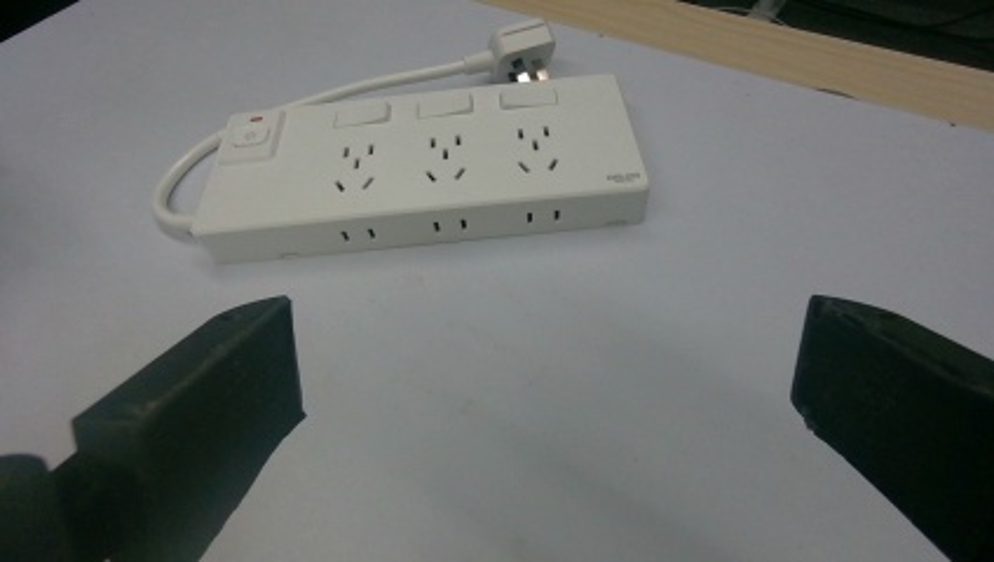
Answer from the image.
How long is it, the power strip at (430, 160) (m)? 0.254 meters.
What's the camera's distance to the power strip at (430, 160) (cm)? 24.8 centimeters.
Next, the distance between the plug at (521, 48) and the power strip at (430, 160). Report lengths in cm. 9.2 centimeters.
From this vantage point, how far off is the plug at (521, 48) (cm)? 28.3 centimeters.
